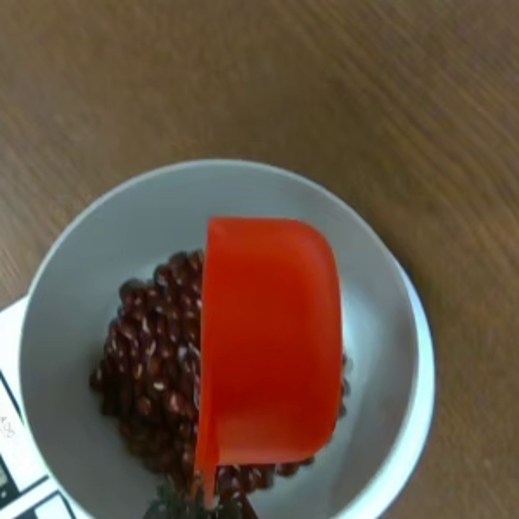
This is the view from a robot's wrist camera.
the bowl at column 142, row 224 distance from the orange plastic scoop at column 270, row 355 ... 0.101m
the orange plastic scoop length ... 0.053m
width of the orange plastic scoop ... 0.028m
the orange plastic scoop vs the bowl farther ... the bowl
